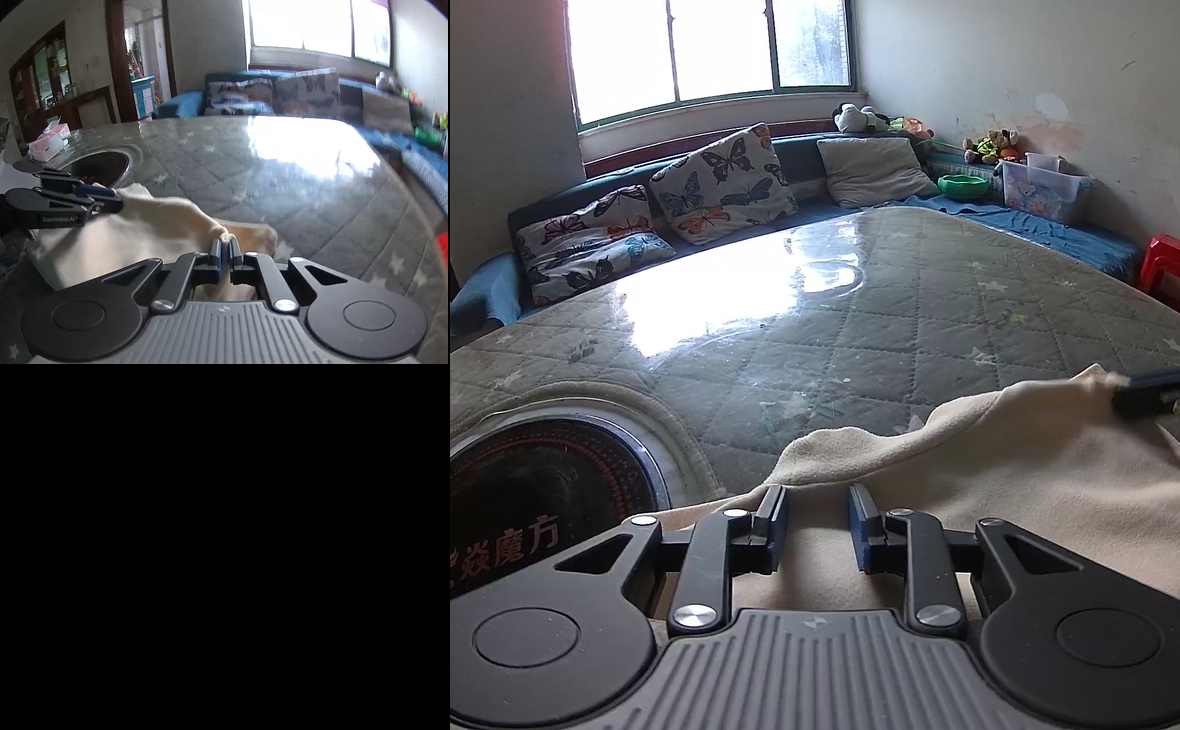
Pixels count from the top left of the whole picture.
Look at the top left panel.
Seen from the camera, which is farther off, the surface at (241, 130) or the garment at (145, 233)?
surface at (241, 130)
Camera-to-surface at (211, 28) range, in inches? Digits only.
61.7
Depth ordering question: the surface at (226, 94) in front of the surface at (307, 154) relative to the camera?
No.
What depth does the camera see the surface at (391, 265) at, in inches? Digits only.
6.0
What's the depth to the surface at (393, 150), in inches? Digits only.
44.8
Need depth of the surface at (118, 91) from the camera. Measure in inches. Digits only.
83.7
